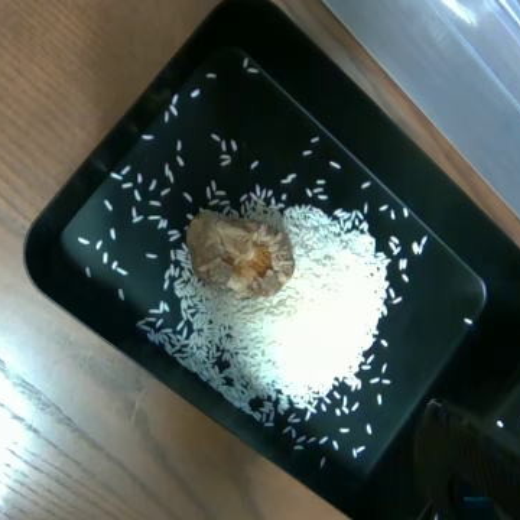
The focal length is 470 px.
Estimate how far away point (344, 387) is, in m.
0.300
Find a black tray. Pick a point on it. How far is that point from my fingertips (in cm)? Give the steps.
Where the fingertips would meet: pixel (192, 426), depth: about 9.5 cm
Black tray: pixel (275, 100), depth: about 28.3 cm
Ahead = object depth - fingertip depth = 28.3 - 9.5 = 18.8 cm
Right of the fingertips: about 4.8 cm
Down from the fingertips: about -13.0 cm
Straight-line distance = sqrt(ahead^2 + right^2 + down^2) = sqrt(18.8^2 + 4.8^2 + (-13.0)^2) = 23.4 cm
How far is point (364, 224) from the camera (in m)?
0.299
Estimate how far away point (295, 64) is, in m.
0.266
